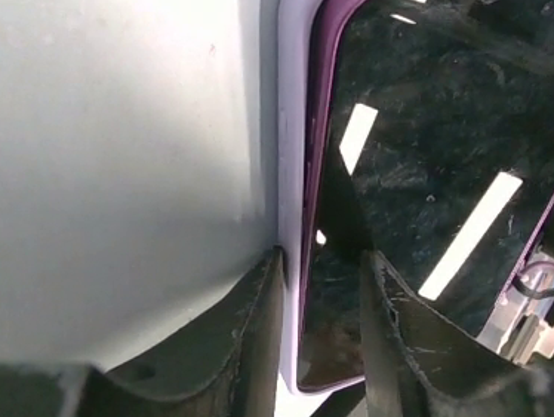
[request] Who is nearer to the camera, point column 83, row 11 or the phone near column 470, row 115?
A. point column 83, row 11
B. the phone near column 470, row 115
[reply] A.
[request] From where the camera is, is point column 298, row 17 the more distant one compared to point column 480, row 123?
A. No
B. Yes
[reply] A.
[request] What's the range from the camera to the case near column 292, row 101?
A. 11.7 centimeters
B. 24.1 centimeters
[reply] A.
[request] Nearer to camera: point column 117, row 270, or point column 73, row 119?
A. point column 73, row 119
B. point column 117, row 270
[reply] A.
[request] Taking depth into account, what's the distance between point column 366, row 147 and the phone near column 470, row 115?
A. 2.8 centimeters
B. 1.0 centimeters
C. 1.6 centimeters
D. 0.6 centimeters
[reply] A.
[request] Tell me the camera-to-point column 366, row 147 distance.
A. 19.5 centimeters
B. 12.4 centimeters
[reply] B.
